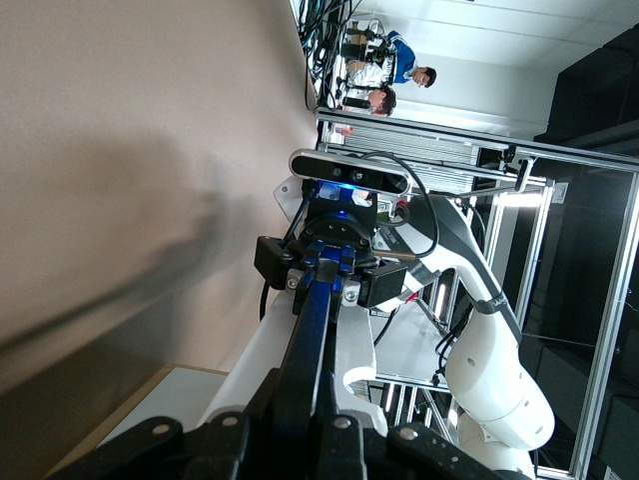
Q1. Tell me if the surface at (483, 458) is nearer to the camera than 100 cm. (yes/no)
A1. yes

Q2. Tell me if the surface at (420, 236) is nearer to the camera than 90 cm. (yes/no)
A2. yes

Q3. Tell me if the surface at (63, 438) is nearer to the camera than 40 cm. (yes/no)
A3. yes

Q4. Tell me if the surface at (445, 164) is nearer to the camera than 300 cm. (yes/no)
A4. yes

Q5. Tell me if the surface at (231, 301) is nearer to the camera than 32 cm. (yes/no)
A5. no

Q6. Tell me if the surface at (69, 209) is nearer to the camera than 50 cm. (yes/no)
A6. yes

